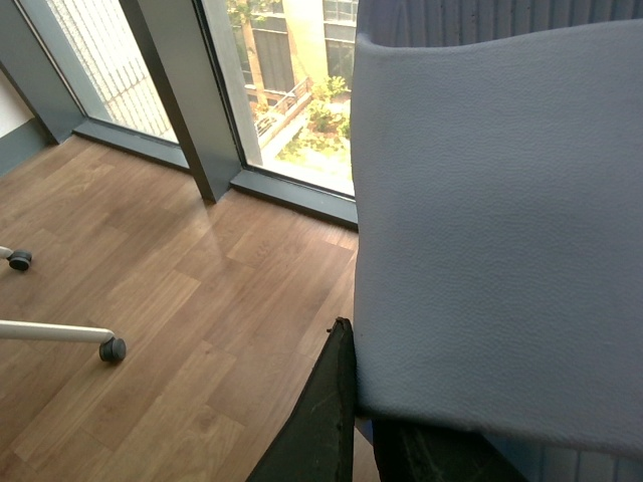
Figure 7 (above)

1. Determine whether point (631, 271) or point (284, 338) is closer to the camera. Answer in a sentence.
Of the two, point (631, 271) and point (284, 338), the one nearest the camera is point (631, 271).
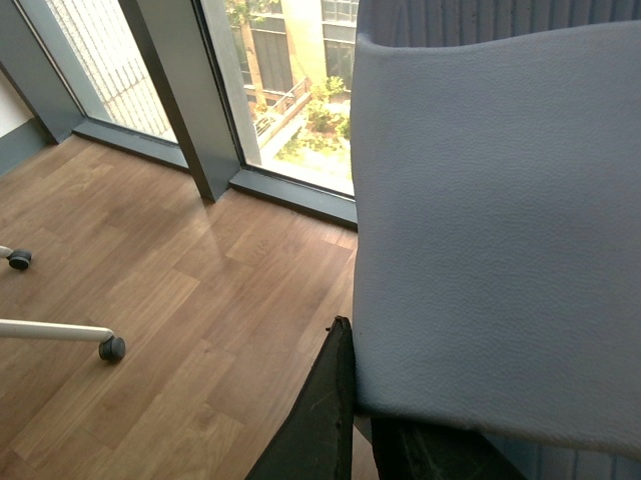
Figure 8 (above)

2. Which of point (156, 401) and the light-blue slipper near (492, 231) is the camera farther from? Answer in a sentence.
Between the light-blue slipper near (492, 231) and point (156, 401), the one that lies farther from the camera is point (156, 401).
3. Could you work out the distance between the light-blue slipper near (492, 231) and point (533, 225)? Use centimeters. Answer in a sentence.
The Euclidean distance from the light-blue slipper near (492, 231) to point (533, 225) measures 0.6 centimetres.
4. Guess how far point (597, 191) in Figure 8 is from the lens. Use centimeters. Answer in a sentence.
Measured from the camera, point (597, 191) in Figure 8 is 6.3 centimetres away.
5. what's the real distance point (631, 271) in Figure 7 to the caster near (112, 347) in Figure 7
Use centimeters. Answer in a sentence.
distance from point (631, 271) in Figure 7 to the caster near (112, 347) in Figure 7 is roughly 101.1 centimetres
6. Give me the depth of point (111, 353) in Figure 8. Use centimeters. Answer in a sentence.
The camera sees point (111, 353) in Figure 8 at a depth of 89.6 centimetres.
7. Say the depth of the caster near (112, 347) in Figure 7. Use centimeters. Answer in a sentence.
From the lens, the caster near (112, 347) in Figure 7 is about 89.9 centimetres away.
